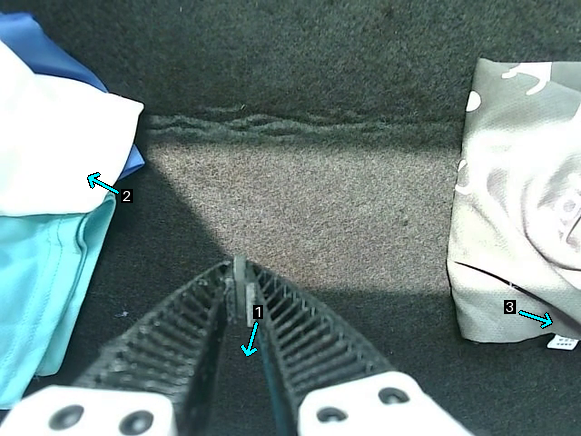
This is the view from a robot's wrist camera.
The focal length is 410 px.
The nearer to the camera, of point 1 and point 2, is point 2.
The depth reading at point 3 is 246 millimeters.
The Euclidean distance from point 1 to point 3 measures 182 millimeters.
